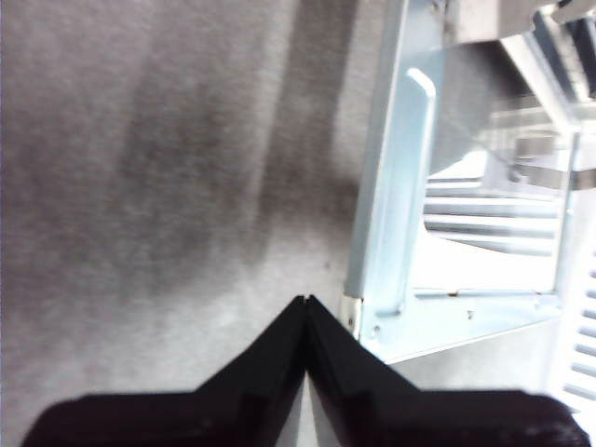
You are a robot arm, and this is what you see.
Question: distance from camera to pixel [134, 37] in inches?
Answer: 4.3 inches.

Question: distance from camera to pixel [198, 344] in inches?
Answer: 5.5 inches.

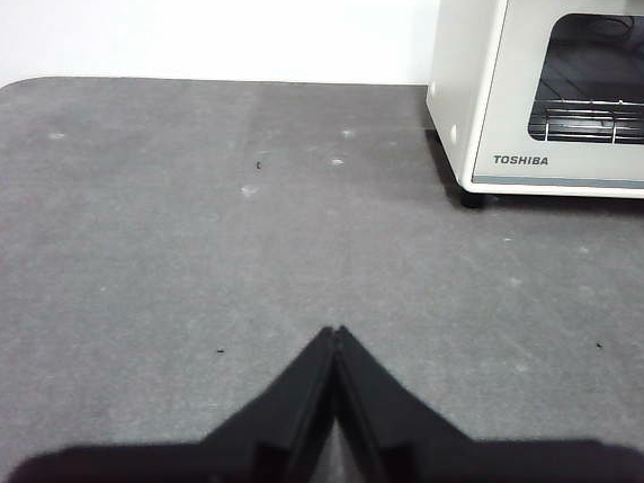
Question: distance from camera to pixel [88, 123] in inches?
Answer: 21.8 inches.

Question: distance from camera to pixel [361, 463] in inches?
Answer: 3.4 inches.

